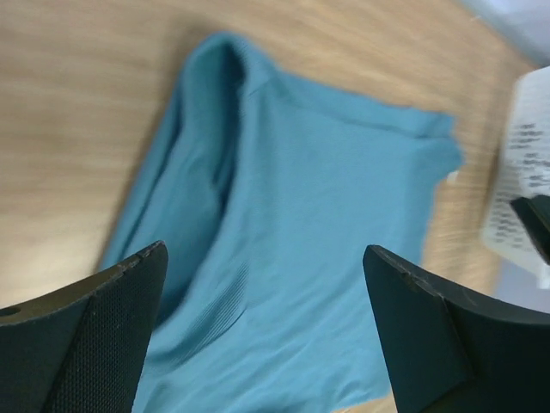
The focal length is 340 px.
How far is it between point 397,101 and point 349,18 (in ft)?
0.34

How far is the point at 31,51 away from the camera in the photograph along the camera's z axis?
15.9 cm

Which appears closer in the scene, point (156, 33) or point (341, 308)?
point (156, 33)

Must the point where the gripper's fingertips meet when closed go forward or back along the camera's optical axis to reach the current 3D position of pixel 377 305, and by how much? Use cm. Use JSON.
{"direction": "back", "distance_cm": 2.0}

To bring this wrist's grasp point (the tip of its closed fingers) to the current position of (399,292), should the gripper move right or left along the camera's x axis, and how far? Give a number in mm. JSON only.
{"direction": "right", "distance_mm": 43}

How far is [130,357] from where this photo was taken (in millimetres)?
106

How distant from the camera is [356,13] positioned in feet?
0.92

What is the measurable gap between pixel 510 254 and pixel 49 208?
0.60m

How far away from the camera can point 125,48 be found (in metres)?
0.18

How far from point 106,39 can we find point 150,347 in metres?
0.19

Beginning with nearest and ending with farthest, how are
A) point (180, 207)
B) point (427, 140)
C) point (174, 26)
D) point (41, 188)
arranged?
point (41, 188), point (174, 26), point (180, 207), point (427, 140)

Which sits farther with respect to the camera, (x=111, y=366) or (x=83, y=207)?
(x=83, y=207)

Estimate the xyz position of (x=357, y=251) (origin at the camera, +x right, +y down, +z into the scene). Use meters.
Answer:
(0.087, 0.046, 0.358)

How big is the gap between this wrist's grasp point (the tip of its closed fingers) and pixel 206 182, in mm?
98

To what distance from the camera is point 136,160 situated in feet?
0.66

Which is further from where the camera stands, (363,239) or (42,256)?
(363,239)

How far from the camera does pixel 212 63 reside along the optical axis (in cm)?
20.9

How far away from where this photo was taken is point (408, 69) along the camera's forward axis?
34.3 centimetres

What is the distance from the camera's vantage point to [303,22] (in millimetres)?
251

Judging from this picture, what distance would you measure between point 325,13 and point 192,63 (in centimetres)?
12.7

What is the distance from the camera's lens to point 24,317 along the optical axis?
6.8 centimetres

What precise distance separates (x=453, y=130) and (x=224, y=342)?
0.37m

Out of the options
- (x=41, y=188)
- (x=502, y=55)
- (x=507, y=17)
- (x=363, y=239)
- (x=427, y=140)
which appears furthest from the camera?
(x=502, y=55)

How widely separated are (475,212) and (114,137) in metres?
0.54

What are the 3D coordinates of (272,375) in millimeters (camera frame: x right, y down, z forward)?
(-3, 158, 317)

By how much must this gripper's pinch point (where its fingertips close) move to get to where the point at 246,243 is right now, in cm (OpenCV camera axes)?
(-2.0, 0.9, 11.5)

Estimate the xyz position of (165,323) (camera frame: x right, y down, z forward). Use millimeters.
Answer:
(-74, 77, 225)
